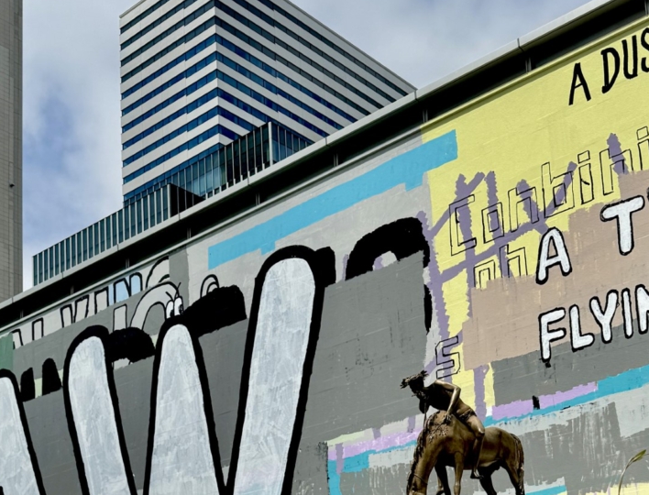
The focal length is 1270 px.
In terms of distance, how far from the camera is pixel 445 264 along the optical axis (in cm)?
2694

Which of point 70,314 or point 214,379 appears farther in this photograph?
point 70,314

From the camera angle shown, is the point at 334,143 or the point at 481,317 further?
the point at 334,143

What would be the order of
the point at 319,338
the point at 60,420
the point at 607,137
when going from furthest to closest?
the point at 60,420 > the point at 319,338 > the point at 607,137

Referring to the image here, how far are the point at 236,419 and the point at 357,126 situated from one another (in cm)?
785

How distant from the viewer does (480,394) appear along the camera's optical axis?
25681mm

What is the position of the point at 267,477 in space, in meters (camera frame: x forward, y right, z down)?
(30.25, -1.36, 5.44)

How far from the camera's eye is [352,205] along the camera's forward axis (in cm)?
2984

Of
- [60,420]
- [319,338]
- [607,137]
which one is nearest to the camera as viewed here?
[607,137]

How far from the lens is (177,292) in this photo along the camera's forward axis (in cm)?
3453

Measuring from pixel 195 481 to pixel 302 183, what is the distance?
26.2 ft

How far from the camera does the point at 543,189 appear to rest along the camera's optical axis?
83.2 ft

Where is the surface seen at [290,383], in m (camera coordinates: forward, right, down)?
(30.25, -0.82, 3.23)

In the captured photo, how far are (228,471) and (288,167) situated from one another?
25.2 ft

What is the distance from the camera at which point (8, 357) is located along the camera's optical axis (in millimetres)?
40322

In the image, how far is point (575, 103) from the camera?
25.3 m

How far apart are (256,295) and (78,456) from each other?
819 cm

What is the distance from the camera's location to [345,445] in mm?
28354

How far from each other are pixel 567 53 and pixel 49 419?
19.7 metres

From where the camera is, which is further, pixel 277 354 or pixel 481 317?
pixel 277 354

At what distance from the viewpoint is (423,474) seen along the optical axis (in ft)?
71.9

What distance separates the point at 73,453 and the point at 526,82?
17675 millimetres

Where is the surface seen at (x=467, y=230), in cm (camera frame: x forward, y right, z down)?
(2665, 300, -36)
